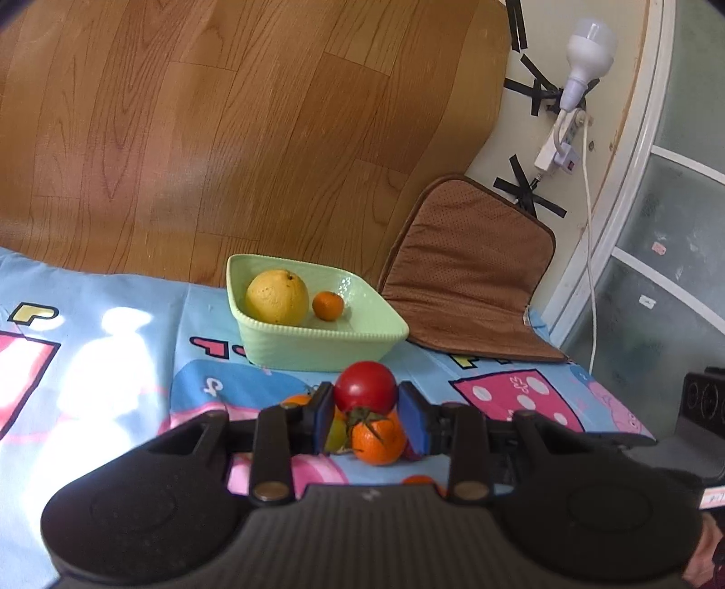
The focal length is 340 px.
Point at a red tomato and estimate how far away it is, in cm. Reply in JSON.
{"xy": [366, 383], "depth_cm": 14.5}
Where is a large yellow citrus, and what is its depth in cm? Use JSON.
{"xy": [277, 297], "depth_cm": 31.6}
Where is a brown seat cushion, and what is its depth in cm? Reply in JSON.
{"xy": [469, 258], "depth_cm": 55.5}
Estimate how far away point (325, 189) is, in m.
0.427
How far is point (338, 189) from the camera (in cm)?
43.3
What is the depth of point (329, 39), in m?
0.301
